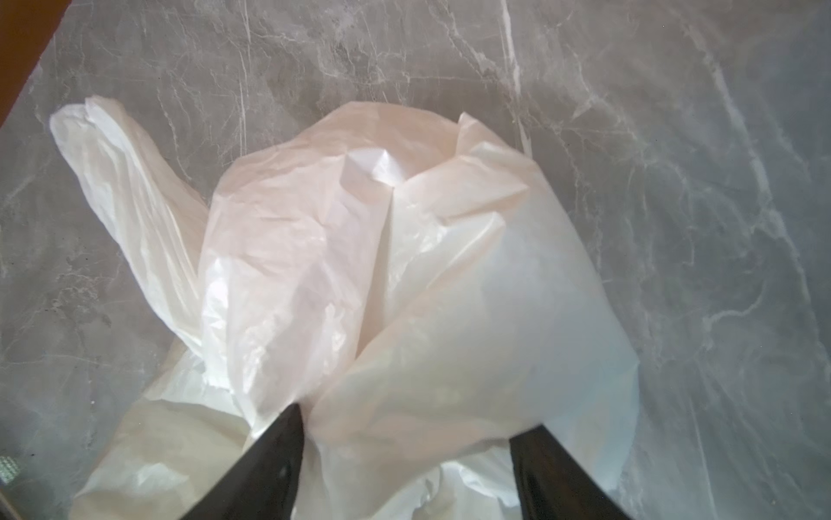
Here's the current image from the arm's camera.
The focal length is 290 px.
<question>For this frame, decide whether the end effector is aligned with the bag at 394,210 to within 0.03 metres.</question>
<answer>no</answer>
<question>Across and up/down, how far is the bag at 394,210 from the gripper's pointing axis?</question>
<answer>0.005 metres to the left and 0.060 metres up</answer>
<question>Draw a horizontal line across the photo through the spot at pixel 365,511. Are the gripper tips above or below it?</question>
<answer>above</answer>
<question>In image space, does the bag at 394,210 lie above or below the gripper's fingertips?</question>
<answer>above</answer>
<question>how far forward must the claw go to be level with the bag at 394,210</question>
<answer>approximately 0.021 metres</answer>
